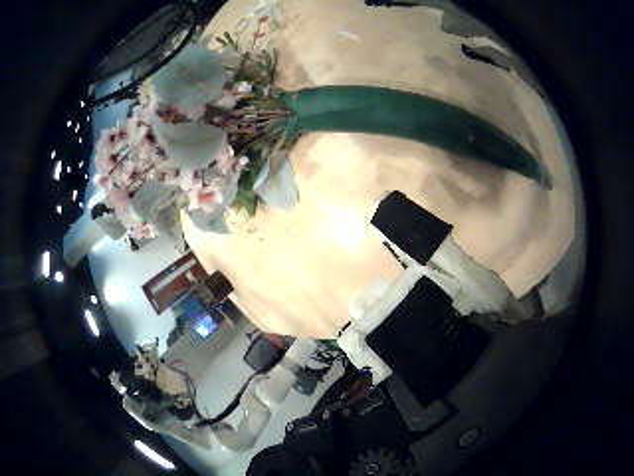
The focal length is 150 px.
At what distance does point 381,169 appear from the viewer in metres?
0.12

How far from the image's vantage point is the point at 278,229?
23.9 cm

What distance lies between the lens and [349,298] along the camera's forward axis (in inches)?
9.13

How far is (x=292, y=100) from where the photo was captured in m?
0.09

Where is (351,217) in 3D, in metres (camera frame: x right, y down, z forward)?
(0.045, -0.019, 0.163)

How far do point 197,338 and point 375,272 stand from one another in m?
2.96

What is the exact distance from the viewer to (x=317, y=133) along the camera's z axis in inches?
5.35

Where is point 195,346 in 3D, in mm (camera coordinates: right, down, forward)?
(-1939, 1857, 1667)

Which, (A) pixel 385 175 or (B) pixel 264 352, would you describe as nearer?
(A) pixel 385 175

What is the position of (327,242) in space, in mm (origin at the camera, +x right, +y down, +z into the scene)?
(22, 11, 199)

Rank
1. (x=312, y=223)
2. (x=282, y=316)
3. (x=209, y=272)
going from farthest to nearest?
(x=209, y=272), (x=282, y=316), (x=312, y=223)

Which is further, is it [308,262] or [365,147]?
[308,262]

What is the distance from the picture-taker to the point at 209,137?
86mm

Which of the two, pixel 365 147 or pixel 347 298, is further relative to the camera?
pixel 347 298

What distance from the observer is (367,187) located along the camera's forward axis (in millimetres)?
139

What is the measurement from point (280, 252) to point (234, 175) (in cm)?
16.7

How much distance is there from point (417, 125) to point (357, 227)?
0.12 metres

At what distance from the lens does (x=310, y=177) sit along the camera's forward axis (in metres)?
0.17

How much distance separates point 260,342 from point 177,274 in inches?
118.72

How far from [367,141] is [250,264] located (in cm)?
36.2

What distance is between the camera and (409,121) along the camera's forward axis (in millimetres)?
64

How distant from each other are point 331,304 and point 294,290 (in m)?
0.09

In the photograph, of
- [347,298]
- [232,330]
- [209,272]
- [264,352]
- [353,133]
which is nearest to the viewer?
[353,133]
